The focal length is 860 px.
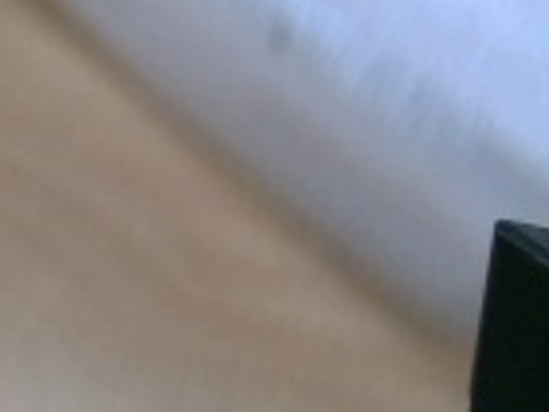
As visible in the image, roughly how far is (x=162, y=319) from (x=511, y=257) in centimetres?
8.0

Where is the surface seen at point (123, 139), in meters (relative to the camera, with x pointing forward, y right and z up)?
(0.192, -0.035, 0.015)

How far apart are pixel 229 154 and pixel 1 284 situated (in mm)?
61

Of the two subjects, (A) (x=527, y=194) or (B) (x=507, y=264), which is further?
(A) (x=527, y=194)

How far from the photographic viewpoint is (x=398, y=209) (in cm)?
19.2

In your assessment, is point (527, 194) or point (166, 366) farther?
point (527, 194)

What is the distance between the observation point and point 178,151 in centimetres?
19.3

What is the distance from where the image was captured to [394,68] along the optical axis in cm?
22.5

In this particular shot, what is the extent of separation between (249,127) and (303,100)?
0.017 meters

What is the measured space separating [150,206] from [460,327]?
0.217 feet

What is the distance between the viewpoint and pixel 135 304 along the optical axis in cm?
16.4

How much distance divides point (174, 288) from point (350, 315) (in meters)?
0.035

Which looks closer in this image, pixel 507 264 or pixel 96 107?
pixel 507 264

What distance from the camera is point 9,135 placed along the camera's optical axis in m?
0.187

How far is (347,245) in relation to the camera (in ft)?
0.605

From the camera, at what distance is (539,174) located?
20.8 centimetres

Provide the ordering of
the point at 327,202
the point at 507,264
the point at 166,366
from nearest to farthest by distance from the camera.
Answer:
the point at 507,264
the point at 166,366
the point at 327,202

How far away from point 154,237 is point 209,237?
1.1 centimetres

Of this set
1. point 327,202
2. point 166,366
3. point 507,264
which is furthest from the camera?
point 327,202

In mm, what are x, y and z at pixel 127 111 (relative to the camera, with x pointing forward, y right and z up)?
(199, -35, 22)

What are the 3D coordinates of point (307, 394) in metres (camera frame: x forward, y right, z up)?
(0.159, 0.005, -0.034)

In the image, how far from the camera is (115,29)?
8.57 inches

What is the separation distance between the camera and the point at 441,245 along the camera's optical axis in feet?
0.618
